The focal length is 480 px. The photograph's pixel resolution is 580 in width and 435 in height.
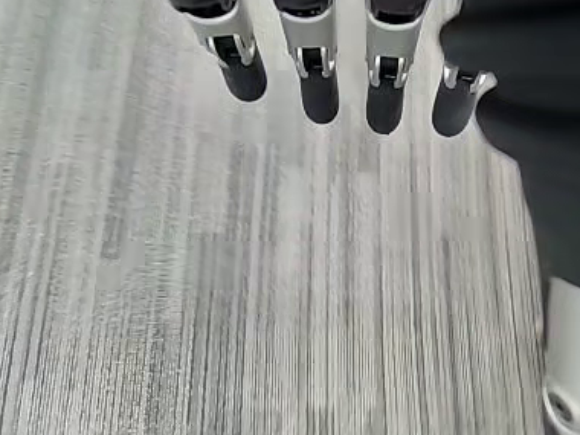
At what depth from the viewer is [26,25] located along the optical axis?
0.676m

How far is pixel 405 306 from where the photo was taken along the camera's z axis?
0.607 metres

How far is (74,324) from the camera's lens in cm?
57.6

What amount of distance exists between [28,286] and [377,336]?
0.414 m

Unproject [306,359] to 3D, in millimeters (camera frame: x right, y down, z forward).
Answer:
(20, 176, 580)

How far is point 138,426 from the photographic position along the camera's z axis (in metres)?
0.549

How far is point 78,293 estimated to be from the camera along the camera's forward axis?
0.586 m

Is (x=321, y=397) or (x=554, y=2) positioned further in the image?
(x=321, y=397)

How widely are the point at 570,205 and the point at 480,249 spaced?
625 millimetres

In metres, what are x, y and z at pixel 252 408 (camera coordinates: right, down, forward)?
(-0.043, 0.226, 0.561)

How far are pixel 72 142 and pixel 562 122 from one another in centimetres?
65.9

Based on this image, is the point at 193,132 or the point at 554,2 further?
the point at 193,132

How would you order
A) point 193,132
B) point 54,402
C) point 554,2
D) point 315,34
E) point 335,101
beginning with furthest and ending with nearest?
1. point 193,132
2. point 54,402
3. point 335,101
4. point 315,34
5. point 554,2

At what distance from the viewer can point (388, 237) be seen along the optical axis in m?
0.633

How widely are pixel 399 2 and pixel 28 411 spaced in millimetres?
589

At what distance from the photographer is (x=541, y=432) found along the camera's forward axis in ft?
1.868

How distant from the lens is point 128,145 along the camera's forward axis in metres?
0.641

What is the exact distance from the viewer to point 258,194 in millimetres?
636

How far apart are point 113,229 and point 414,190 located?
392 millimetres

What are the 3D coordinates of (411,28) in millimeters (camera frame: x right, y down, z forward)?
(36, -56, 140)

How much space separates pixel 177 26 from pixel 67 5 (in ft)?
0.458

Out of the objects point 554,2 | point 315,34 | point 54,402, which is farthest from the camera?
point 54,402

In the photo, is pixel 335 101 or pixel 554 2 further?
pixel 335 101
